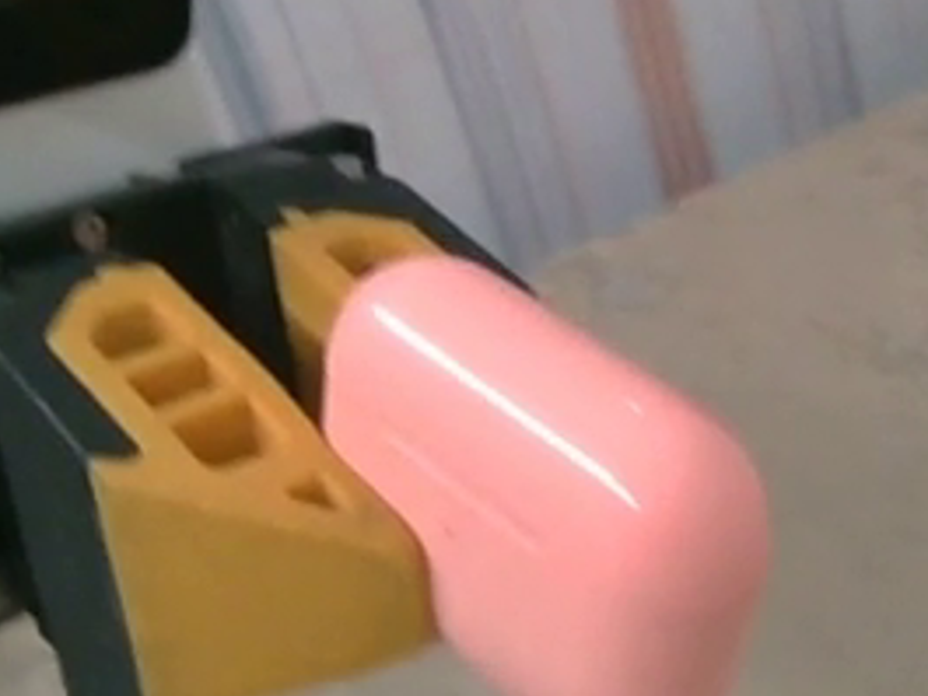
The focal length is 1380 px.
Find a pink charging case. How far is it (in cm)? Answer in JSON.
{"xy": [586, 512], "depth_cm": 13.6}
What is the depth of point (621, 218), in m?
0.838
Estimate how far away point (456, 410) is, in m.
0.146
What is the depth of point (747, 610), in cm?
14.1
